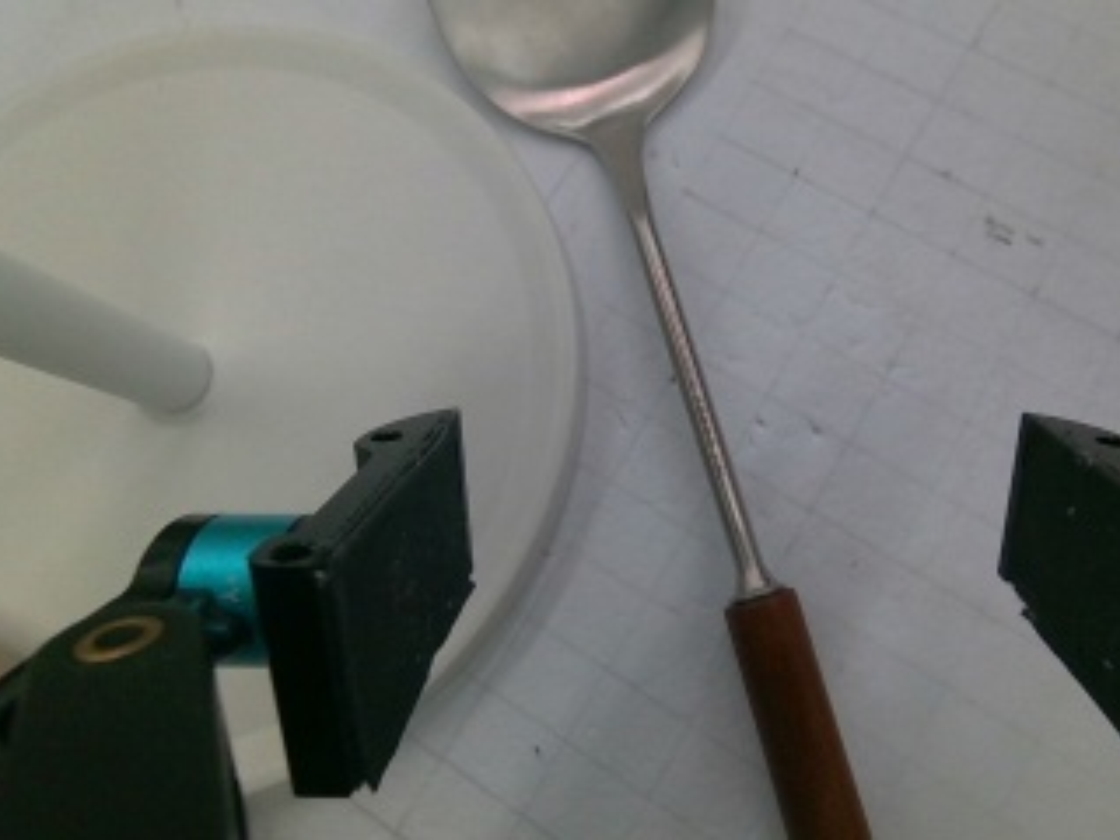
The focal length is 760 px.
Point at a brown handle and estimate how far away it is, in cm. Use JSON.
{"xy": [824, 803], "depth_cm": 16.1}
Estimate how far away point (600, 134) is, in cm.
21.3
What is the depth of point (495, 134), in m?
0.204
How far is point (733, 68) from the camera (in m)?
0.215
